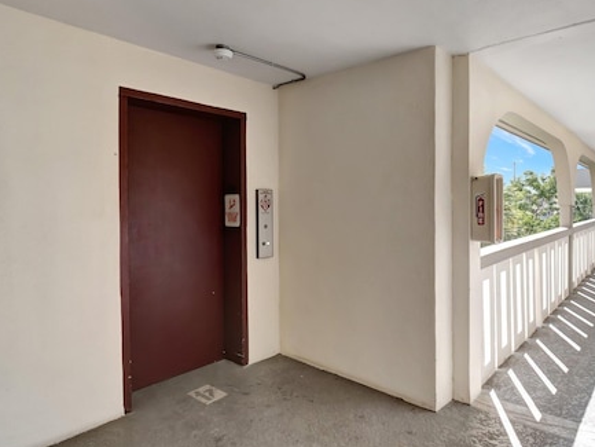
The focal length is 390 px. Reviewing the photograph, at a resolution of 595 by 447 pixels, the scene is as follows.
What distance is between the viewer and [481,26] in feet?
7.39

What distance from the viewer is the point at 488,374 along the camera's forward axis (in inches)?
124

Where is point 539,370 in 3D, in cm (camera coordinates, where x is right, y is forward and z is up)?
(209, 320, -127)

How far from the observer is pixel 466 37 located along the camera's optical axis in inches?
95.3

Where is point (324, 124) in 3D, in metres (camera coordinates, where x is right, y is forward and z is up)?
(0.25, 3.36, 0.86)

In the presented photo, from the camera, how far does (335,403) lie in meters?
2.93

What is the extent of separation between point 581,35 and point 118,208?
10.7 feet

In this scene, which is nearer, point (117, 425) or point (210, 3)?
point (210, 3)

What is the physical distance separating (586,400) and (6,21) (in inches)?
176

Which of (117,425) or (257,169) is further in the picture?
(257,169)

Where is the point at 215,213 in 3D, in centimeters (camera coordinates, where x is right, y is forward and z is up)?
(-73, 371, 10)

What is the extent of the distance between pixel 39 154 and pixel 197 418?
197cm

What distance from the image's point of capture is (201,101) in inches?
128

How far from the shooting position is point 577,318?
14.7ft

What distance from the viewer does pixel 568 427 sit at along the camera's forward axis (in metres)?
2.39

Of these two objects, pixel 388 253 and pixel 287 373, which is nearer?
pixel 388 253

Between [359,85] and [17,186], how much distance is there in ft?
7.72

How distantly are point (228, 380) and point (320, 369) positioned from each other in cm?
78

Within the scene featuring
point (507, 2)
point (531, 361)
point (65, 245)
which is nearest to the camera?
point (507, 2)

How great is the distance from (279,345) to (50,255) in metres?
2.12

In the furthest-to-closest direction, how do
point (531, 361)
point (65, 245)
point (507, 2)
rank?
point (531, 361)
point (65, 245)
point (507, 2)

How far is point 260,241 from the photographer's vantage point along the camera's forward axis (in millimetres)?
3684

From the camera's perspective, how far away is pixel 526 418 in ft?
8.32
